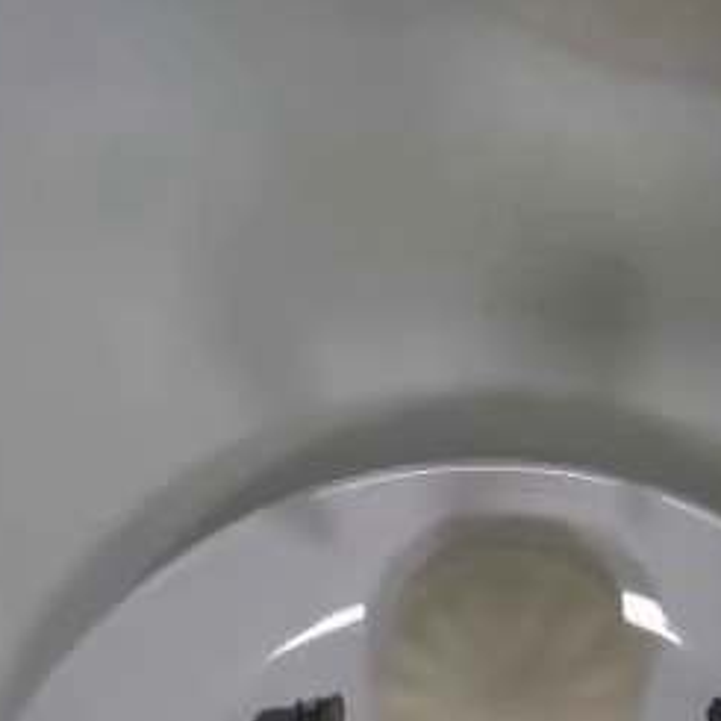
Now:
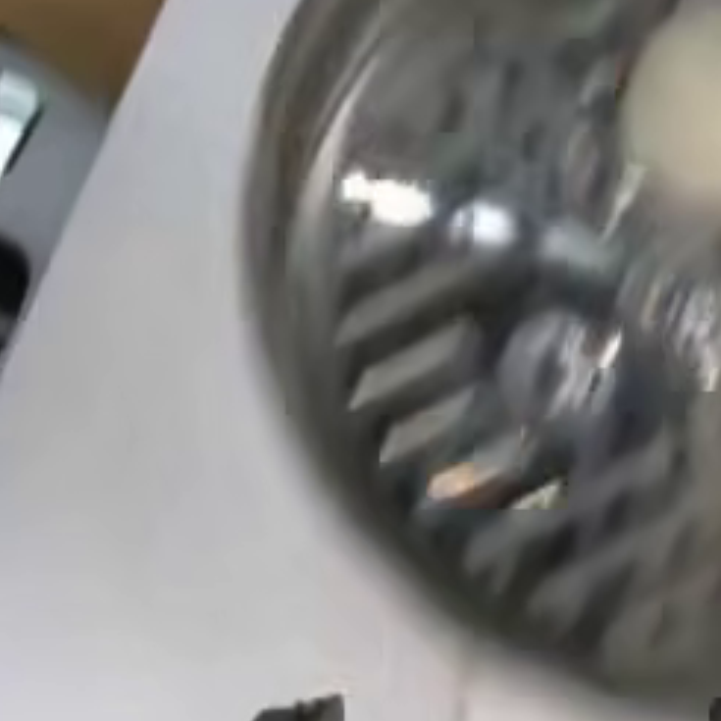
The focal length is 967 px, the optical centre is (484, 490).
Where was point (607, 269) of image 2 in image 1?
out of view
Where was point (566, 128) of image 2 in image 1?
out of view
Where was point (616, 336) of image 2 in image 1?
out of view
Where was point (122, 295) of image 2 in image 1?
out of view
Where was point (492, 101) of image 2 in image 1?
out of view
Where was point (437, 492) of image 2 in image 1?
out of view
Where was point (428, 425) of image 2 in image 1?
out of view
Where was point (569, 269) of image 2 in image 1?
out of view
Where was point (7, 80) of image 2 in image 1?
out of view
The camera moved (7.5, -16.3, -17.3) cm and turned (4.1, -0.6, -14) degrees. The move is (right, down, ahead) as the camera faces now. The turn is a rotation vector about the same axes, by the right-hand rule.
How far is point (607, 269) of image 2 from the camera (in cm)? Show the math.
Same point in image 1: out of view, so can't triangulate
Depth by eye: about 36.5 cm
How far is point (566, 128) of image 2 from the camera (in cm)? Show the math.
Same point in image 1: out of view, so can't triangulate
Depth by eye: about 36.9 cm
